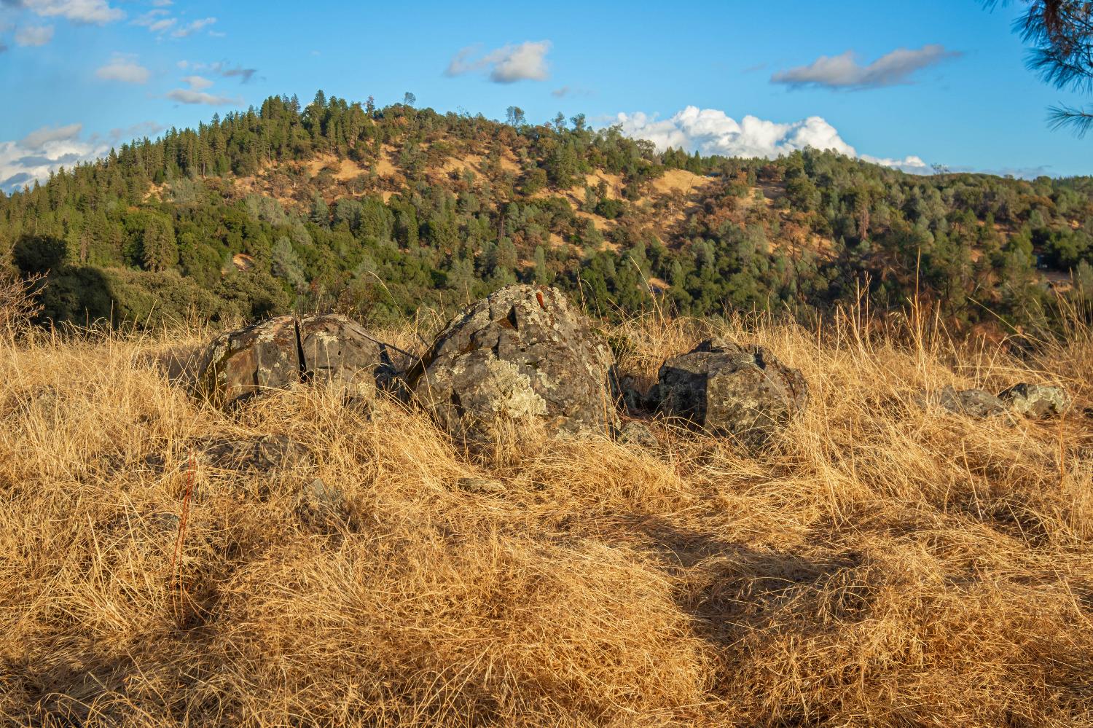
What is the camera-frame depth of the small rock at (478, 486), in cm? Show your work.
Edge pixels: (457, 484), (504, 486)
Real size across the view ~ 23.5 cm
Size in the image = sqrt((504 - 457)**2 + (486 - 484)**2) = 47 px
Focal length ~ 700 px
Distance = focal length * real size / size in the image = 700 * 23.5 / 47 = 350.0 cm
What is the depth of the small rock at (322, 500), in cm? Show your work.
Edge pixels: (300, 504), (344, 504)
Real size across the view ~ 20.0 cm
Size in the image = 344 - 300 = 44 px
Distance = focal length * real size / size in the image = 700 * 20.0 / 44 = 318.2 cm
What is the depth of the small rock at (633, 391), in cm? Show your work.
Edge pixels: (631, 374), (631, 412)
Real size across the view ~ 25.8 cm
Size in the image = 412 - 374 = 38 px
Distance = focal length * real size / size in the image = 700 * 25.8 / 38 = 475.3 cm
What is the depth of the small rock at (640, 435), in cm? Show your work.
Edge pixels: (617, 435), (658, 442)
Real size across the view ~ 23.8 cm
Size in the image = sqrt((658 - 617)**2 + (442 - 435)**2) = 42 px
Distance = focal length * real size / size in the image = 700 * 23.8 / 42 = 396.7 cm
